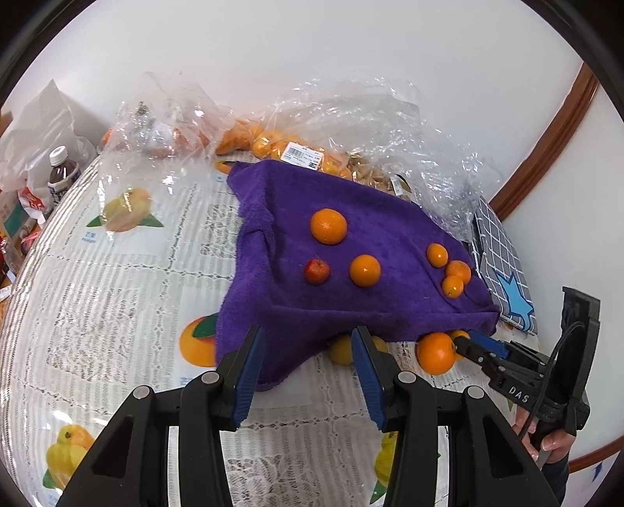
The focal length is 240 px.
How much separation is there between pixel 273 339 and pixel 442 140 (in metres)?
0.399

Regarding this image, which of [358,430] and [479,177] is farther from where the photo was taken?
[479,177]

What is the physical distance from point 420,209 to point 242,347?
0.363 metres

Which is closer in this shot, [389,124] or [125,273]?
[125,273]

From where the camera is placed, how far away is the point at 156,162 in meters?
0.214

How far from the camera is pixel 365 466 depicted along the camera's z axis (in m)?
0.132

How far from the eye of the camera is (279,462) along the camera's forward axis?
0.121 m

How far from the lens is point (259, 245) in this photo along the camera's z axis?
0.601 ft

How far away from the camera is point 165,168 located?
0.739ft

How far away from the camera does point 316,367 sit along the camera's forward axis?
0.578ft

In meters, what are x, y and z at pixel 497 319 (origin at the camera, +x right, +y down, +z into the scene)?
(0.274, 0.071, 0.263)

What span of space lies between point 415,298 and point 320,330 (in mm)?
155

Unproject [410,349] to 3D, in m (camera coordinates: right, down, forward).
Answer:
(0.105, 0.080, 0.220)

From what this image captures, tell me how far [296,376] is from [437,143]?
412 millimetres

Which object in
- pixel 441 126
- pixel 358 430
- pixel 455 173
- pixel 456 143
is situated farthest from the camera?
pixel 441 126

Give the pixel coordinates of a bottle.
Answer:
(61, 176)

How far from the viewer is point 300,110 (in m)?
0.333

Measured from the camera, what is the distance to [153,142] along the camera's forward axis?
20.6 centimetres
